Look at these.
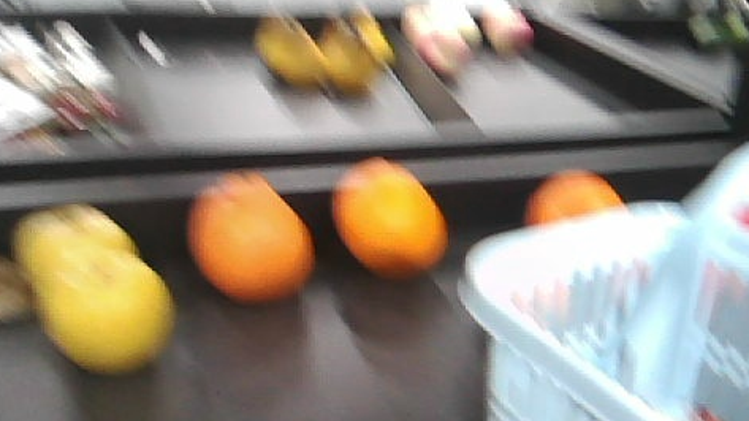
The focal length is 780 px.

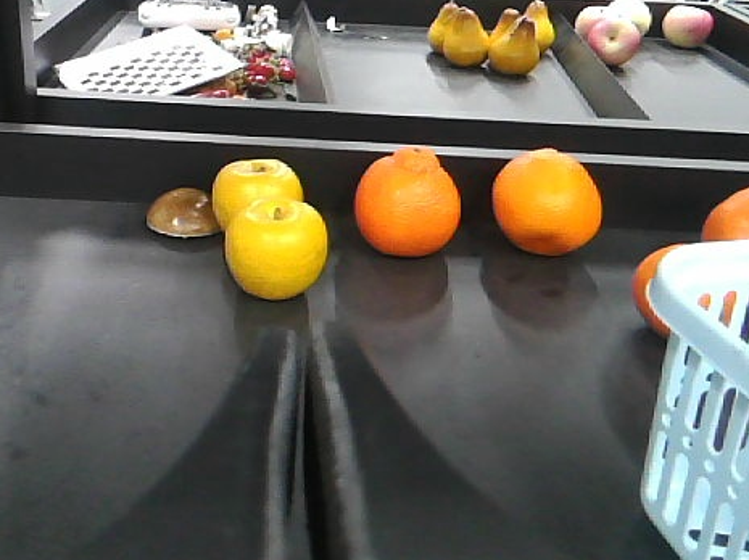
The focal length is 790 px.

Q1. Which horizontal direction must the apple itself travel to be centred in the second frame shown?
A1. Left.

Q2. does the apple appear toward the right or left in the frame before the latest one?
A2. Left.

